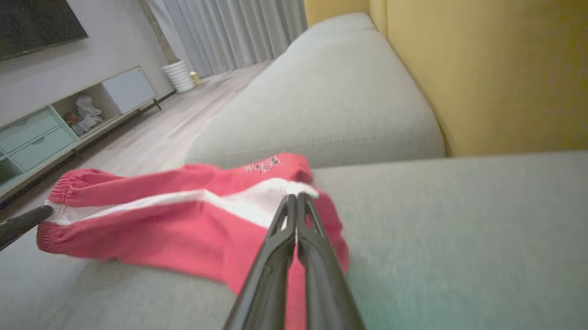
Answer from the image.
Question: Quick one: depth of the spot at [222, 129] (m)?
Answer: Close to 0.528 m.

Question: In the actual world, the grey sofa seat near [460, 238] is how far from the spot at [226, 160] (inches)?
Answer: About 16.6 in apart.

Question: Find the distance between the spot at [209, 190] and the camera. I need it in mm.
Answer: Roughly 220 mm from the viewpoint.

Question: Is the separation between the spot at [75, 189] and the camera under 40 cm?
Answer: Yes

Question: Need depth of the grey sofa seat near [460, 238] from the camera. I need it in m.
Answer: The camera is 0.159 m from the grey sofa seat near [460, 238].

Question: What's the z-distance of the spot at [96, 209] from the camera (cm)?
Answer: That's 21.6 cm.

